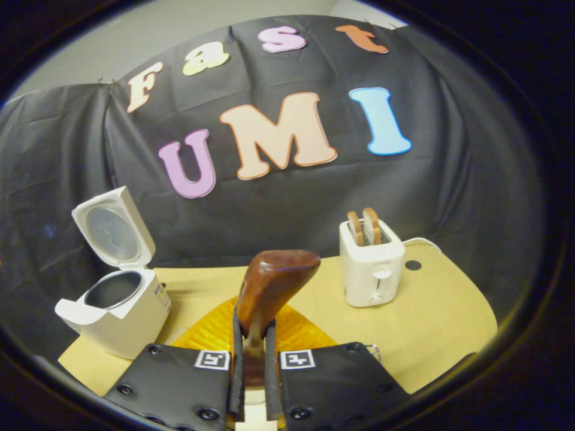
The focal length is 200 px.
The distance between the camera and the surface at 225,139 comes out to 69.3 cm.
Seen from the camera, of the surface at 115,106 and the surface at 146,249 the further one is the surface at 115,106.
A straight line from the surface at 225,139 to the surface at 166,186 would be 37.1 cm long.
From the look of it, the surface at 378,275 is 37.3 cm from the camera.
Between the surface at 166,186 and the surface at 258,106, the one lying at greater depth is the surface at 166,186.
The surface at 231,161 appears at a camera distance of 72.2 cm.
